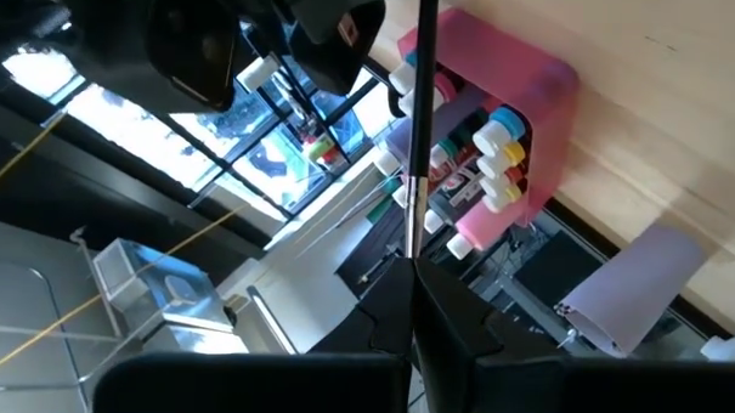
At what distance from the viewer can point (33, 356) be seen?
260.2cm

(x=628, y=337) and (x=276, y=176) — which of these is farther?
(x=276, y=176)

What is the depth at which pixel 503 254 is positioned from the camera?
11.624 feet

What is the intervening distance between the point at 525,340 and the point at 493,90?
1.068 feet

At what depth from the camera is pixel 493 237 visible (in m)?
0.498

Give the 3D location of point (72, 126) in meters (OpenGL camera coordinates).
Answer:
(-2.292, 0.618, -3.053)

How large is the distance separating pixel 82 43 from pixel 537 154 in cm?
35.9

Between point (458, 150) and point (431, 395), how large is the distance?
18.77 inches

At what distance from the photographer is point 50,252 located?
3278 millimetres

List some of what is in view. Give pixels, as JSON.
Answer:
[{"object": "thin dark paintbrush", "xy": [420, 129]}]

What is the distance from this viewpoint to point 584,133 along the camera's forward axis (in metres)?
0.394

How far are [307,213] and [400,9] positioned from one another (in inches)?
176.10

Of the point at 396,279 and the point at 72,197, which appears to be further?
the point at 72,197

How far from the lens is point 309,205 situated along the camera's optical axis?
4922mm

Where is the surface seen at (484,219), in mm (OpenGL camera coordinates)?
(146, -16, -491)

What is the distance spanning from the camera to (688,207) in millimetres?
351

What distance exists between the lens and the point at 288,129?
4.224 metres
